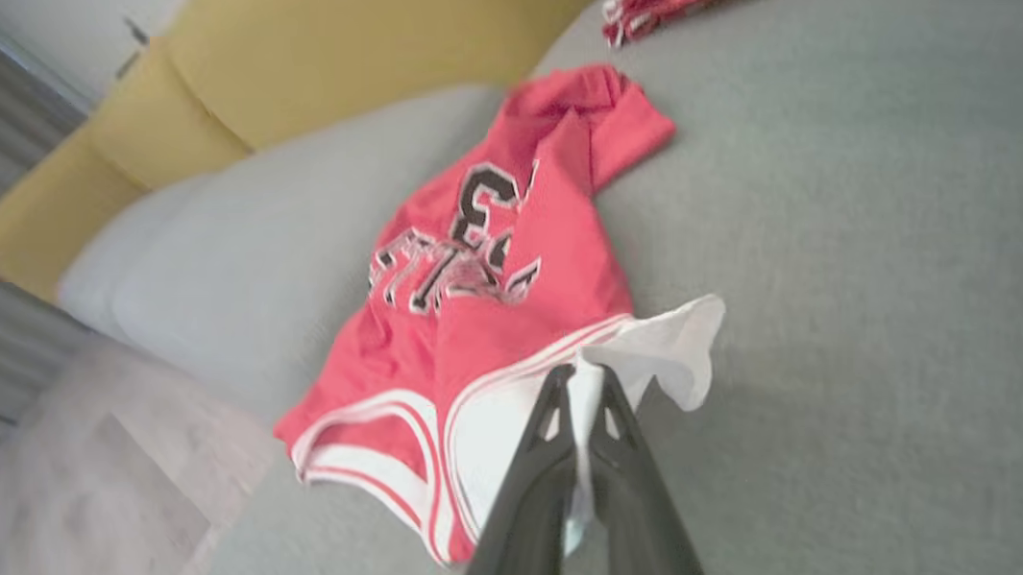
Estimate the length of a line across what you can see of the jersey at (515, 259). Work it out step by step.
Actual size ≈ 33.4 cm
Edges: (362, 488), (634, 84)
Size in the image = √((634 - 362)² + (488 - 84)²) = 487 px
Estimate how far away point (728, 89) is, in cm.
33.2
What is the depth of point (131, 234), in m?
1.444
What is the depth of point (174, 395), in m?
1.450
